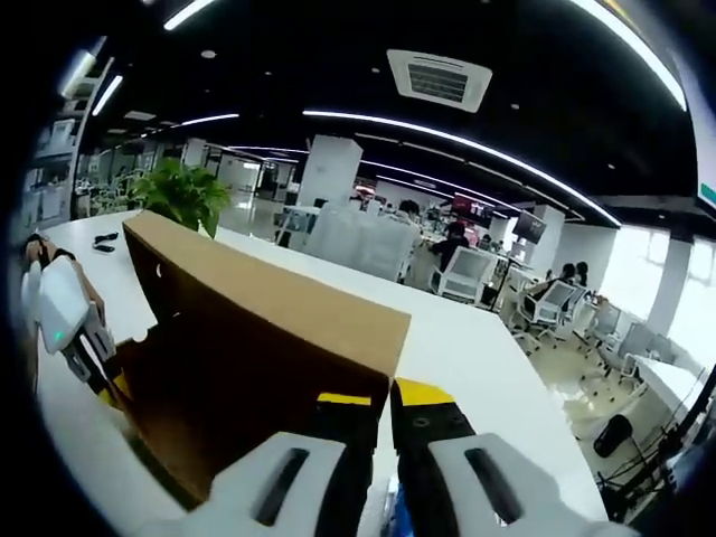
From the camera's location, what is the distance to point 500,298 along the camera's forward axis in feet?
11.183

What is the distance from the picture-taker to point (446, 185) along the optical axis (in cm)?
516.0

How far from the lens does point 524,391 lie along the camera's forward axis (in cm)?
43.0

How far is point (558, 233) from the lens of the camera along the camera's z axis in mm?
4649

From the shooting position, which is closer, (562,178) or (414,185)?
(562,178)

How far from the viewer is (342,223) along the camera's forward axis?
109.8 centimetres

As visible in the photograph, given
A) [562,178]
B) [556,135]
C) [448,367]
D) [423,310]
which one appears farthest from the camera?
[562,178]

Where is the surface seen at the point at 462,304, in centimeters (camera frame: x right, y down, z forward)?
(36.5, 13.3, 93.3)

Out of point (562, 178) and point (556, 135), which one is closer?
point (556, 135)

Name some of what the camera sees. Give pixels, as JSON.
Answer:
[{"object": "lid", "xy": [247, 347]}, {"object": "potted plant", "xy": [179, 189]}]

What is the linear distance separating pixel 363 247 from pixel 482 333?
634 millimetres

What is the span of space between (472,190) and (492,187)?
636 millimetres

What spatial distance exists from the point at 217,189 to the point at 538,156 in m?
3.952

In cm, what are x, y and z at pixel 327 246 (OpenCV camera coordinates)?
(-22.3, -12.3, 108.5)

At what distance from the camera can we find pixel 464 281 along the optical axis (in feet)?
7.838

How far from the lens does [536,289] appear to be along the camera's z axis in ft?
7.913

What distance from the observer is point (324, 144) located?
5.080 meters

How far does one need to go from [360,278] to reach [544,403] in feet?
2.496
